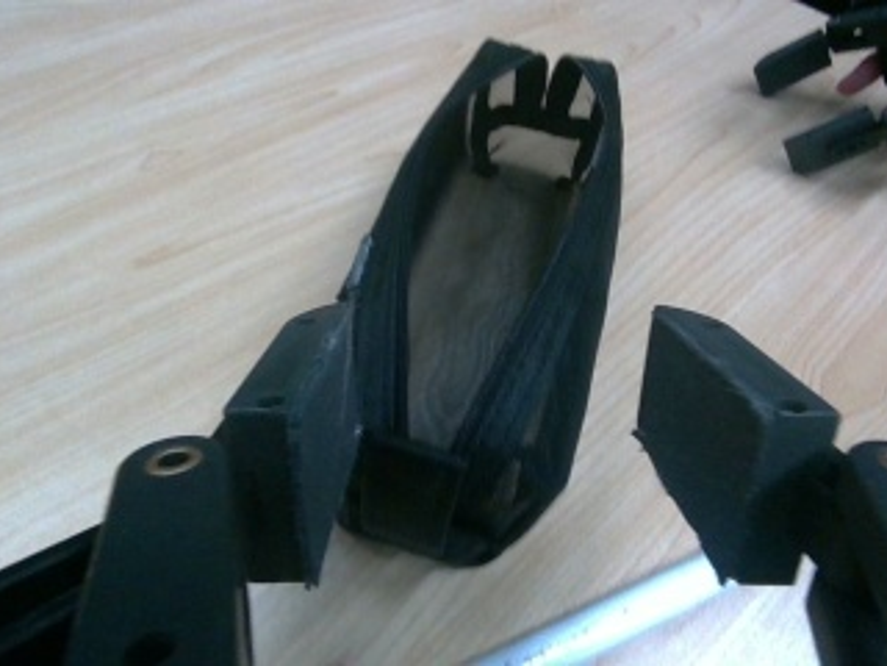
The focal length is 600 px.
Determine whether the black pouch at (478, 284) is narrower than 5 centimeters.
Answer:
no
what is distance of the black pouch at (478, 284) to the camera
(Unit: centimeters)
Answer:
25.1
